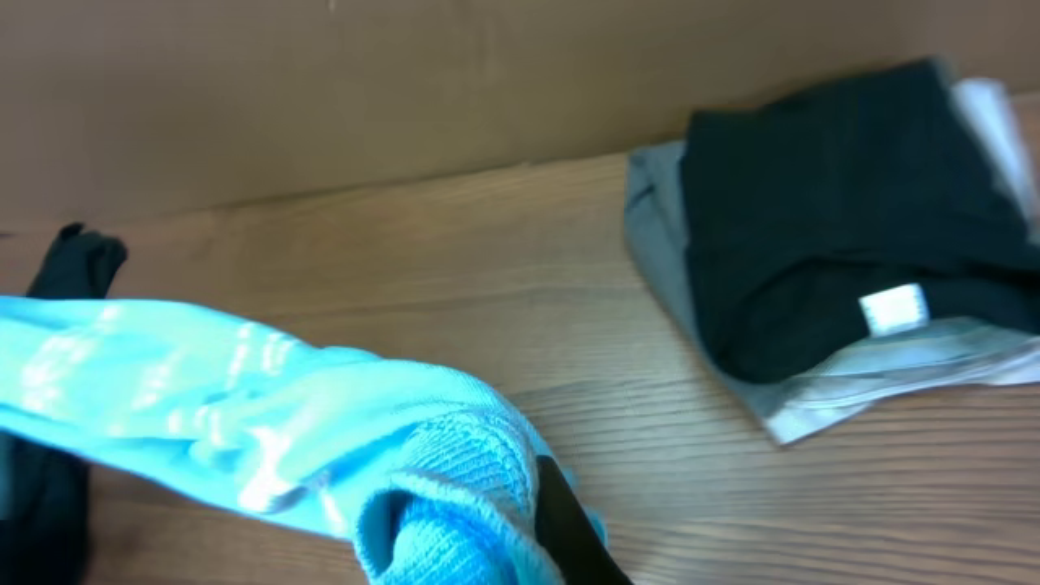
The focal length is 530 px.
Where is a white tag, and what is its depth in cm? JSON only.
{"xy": [894, 307], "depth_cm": 31.3}
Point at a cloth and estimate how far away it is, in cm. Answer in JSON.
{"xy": [959, 350], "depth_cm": 36.6}
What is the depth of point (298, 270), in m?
0.647
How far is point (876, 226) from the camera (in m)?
0.330
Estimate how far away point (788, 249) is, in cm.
34.5
